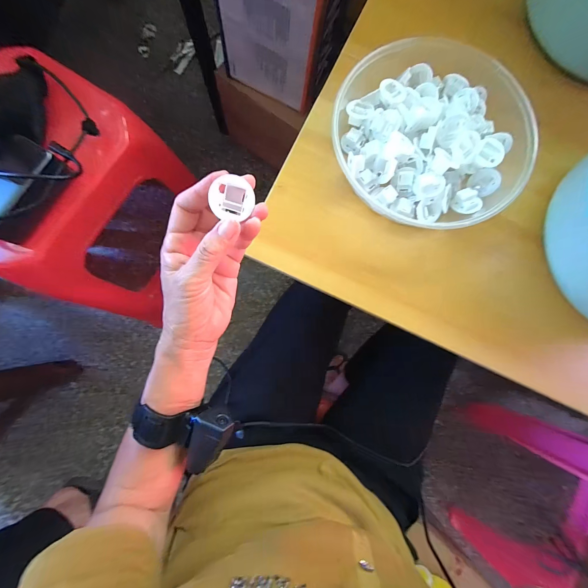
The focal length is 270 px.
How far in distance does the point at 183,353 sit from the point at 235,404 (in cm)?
20.8

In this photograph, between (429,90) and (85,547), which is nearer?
(85,547)

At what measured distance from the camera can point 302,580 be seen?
0.182 metres

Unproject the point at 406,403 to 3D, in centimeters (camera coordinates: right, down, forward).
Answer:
(19.6, 19.2, 46.4)

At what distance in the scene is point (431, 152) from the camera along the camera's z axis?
0.307 meters

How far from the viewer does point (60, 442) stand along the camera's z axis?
759 mm

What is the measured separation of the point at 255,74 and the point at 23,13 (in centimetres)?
45.7

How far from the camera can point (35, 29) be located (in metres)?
0.548

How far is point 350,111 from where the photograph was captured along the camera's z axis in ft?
1.054

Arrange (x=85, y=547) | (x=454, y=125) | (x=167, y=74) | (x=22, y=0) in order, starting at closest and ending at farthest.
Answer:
(x=85, y=547) < (x=454, y=125) < (x=22, y=0) < (x=167, y=74)

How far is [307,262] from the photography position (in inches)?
12.71

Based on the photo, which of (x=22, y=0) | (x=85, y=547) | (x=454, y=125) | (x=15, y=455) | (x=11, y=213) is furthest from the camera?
(x=15, y=455)

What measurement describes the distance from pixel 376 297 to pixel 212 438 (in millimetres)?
230

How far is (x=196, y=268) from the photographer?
0.202m

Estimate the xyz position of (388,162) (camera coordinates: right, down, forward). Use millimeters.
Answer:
(108, -150, 301)

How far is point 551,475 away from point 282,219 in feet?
3.659

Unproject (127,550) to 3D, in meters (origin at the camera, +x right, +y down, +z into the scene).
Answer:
(-0.114, 0.175, 0.181)

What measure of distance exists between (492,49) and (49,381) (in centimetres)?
116.0

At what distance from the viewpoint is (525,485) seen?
2.662ft

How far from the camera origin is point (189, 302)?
0.695ft

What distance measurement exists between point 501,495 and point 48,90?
141.9cm

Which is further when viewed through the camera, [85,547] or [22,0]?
[22,0]

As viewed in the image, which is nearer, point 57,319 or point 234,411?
point 234,411
